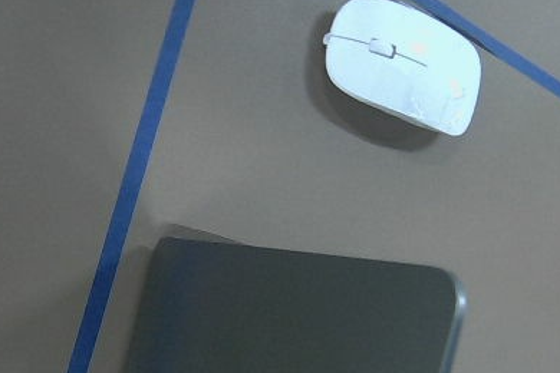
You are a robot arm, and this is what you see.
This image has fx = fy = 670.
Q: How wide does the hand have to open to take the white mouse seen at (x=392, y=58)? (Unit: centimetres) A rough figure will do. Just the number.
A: 6
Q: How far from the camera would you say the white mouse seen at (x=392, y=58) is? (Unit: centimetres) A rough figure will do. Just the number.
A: 37
